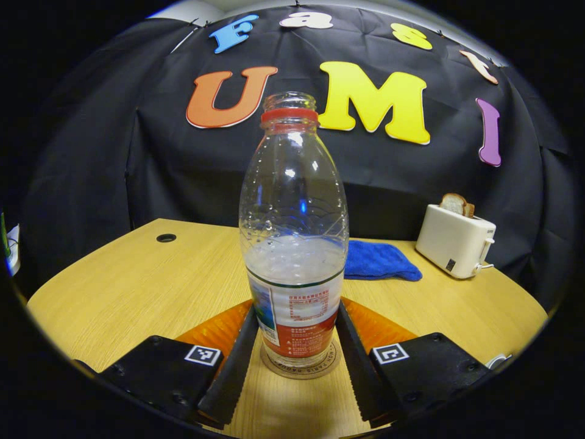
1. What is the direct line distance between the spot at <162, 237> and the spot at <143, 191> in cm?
31.5 centimetres
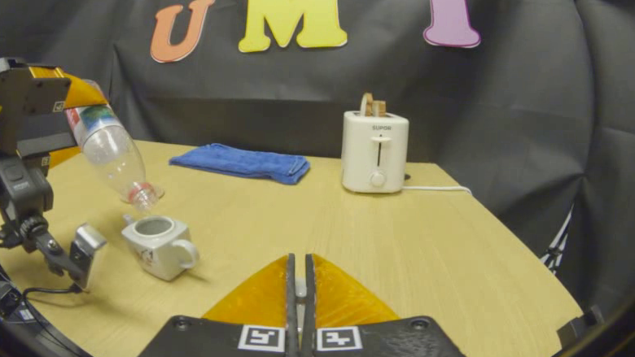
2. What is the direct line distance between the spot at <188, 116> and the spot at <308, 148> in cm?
45.7 centimetres
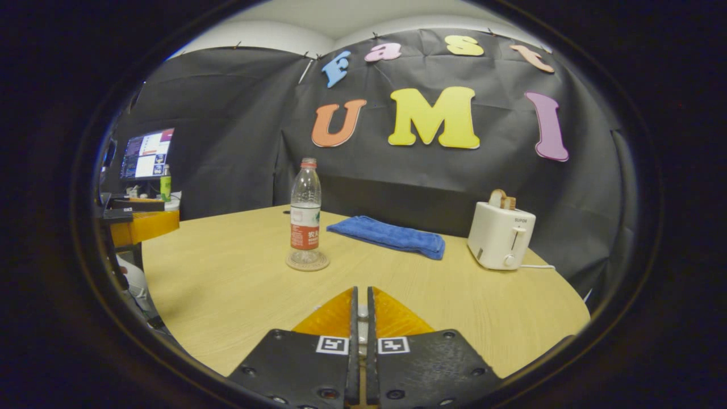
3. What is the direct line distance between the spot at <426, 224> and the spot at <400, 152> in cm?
32.8 centimetres
